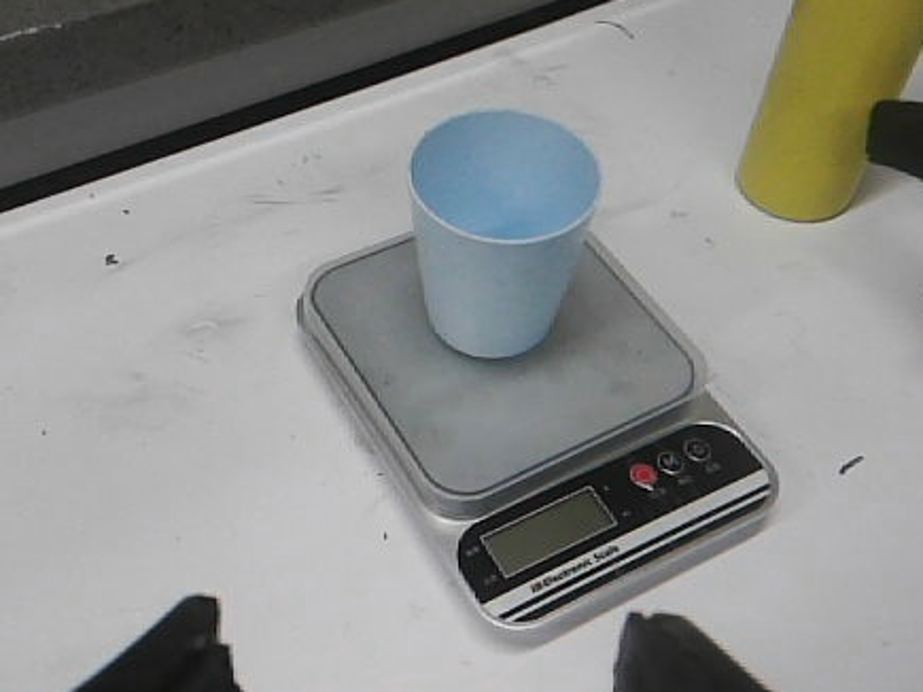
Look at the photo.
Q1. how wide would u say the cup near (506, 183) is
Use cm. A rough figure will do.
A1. 7 cm

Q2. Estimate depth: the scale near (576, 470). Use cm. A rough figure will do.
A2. 44 cm

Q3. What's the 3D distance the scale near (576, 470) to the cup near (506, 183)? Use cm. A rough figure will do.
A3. 12 cm

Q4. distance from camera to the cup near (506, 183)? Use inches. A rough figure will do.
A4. 17 in

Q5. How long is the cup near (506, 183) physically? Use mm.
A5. 99 mm

